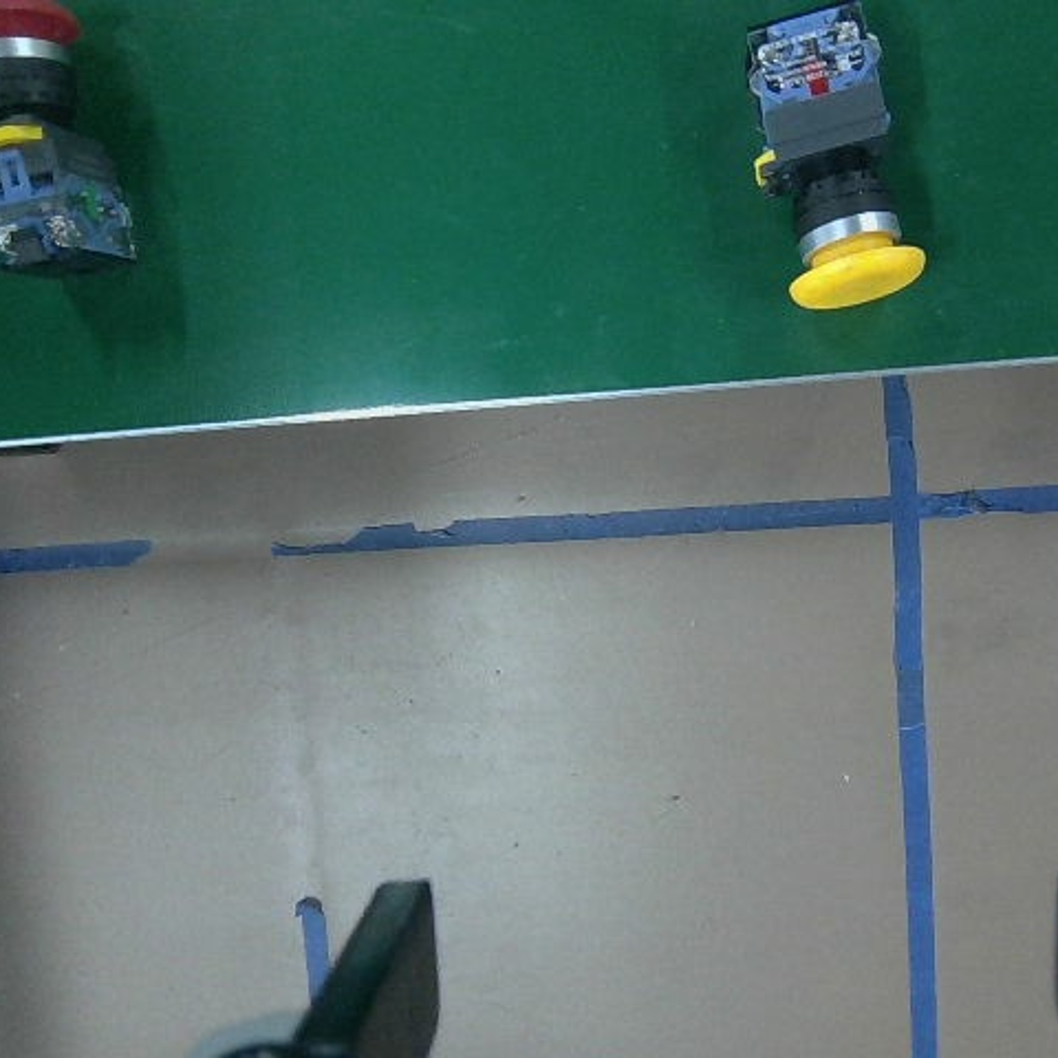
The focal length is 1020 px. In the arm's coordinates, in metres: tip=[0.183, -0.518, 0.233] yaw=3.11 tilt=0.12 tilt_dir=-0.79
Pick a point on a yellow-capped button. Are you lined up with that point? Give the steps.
Yellow-capped button: at (858, 270)
Going straight down, the gripper lands at: (756, 668)
Gap right in the image ≈ 0.032 m
Gap up in the image ≈ 0.126 m
Image right, in the arm's axes = (cos(yaw), sin(yaw)) = (cos(3.11), sin(3.11)) = (-1.000, 0.032)
Image up, in the arm's axes = (-sin(yaw), cos(yaw)) = (-0.032, -1.000)
Move = gap right × image right + gap up × image up = 0.032 × (-1.000, 0.032) + 0.126 × (-0.032, -1.000) = (-0.036, -0.125) m
New position = tip + move = (0.183, -0.518) + (-0.036, -0.125) = (0.147, -0.643) m
Length of the move = √((-0.036)² + (-0.125)²) = 0.130 m
Lined up (within 0.02 m)? 0.130 ≥ 0.02, so no
